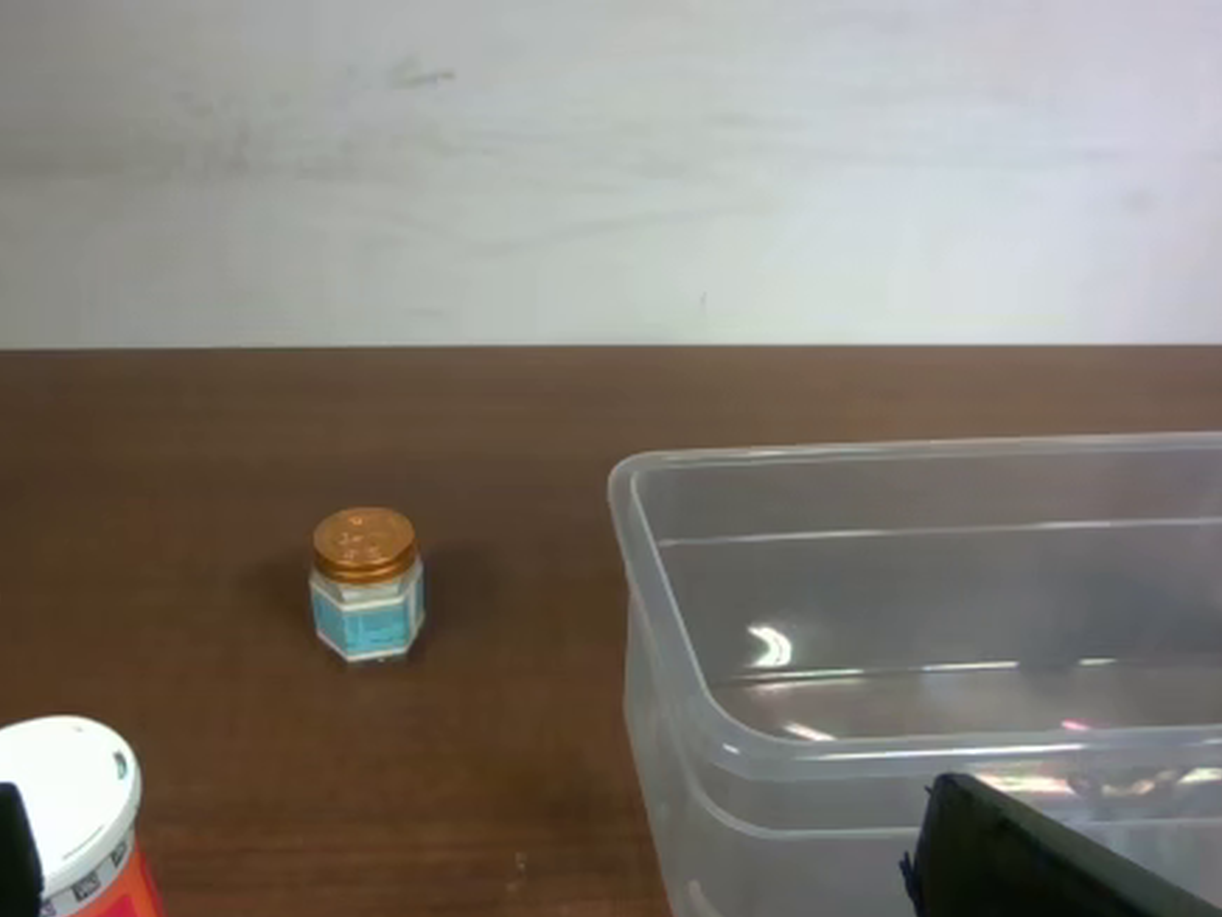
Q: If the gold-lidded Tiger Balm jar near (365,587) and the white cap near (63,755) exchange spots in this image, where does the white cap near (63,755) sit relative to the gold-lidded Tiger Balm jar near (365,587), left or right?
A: right
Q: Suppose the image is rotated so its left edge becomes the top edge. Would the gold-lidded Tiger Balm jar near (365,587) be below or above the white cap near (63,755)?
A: below
